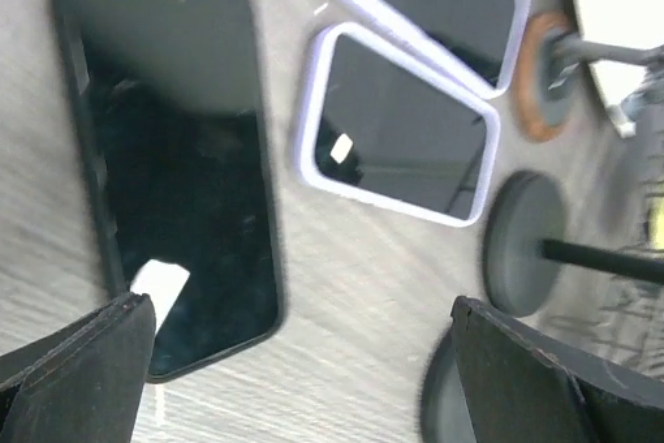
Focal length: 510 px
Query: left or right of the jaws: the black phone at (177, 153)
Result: left
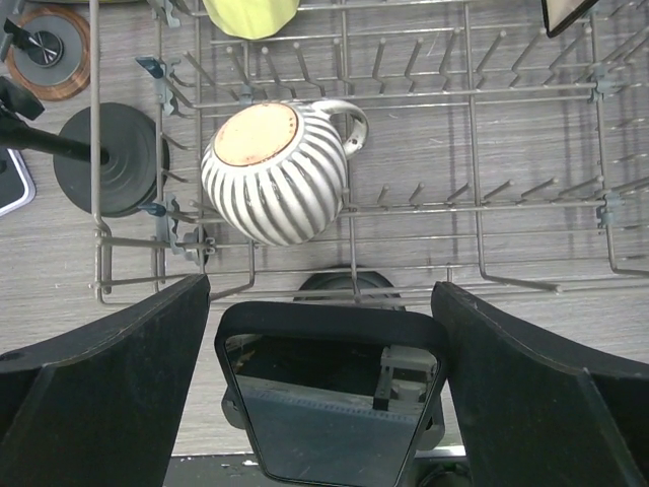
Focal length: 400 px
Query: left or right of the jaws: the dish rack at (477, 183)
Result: right
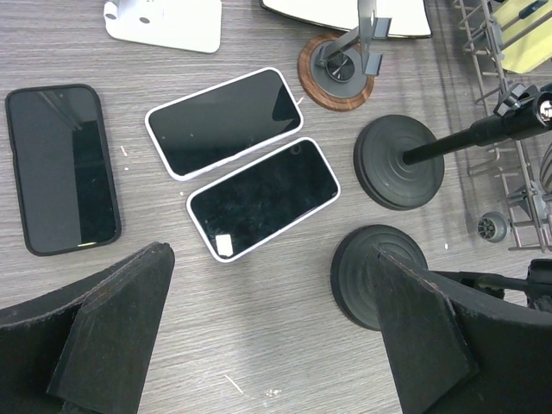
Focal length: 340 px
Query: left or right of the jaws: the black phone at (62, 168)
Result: left
